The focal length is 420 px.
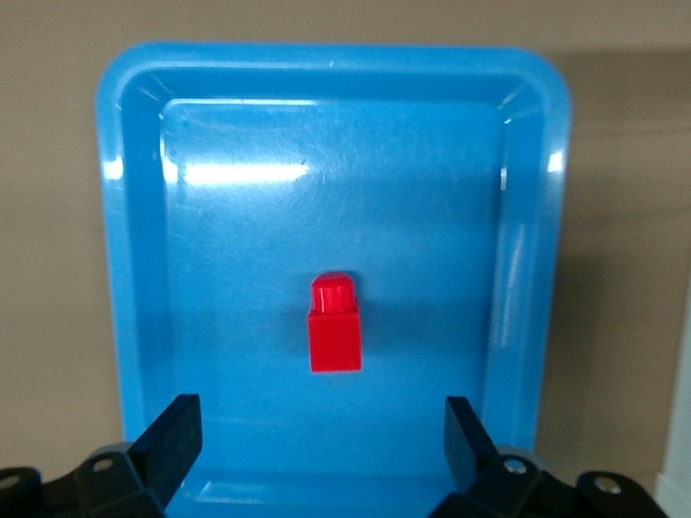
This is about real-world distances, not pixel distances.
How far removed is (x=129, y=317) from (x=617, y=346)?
319mm

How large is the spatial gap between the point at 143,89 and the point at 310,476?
0.911 ft

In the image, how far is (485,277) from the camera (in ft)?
0.898

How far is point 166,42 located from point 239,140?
6.3cm

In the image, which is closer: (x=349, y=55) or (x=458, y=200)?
(x=349, y=55)

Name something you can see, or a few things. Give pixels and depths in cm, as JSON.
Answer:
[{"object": "blue tray", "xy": [120, 216], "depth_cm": 24.1}]

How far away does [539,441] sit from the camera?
29.8cm

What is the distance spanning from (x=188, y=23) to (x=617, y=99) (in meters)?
0.263

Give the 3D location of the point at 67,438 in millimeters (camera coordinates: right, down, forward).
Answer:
(-204, 127, 300)

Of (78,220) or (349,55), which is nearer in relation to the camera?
(349,55)

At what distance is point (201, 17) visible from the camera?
0.246m

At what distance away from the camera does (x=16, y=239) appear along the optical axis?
0.895ft

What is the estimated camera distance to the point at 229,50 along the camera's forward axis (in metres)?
0.225

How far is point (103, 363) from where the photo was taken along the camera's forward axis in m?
0.289

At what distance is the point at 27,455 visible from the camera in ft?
0.995

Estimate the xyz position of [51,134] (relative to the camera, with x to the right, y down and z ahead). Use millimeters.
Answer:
(-187, -81, 260)

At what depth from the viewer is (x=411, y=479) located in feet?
0.994
